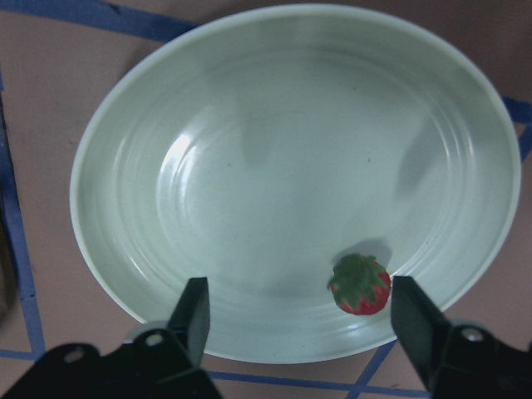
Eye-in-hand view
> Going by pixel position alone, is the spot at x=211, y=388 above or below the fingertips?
below
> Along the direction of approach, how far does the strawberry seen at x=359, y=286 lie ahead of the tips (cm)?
4.0 cm
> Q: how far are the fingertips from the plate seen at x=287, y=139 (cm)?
6.5 cm
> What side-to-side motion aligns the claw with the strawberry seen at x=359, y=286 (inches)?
1.3 in to the right
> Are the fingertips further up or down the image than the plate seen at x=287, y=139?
down
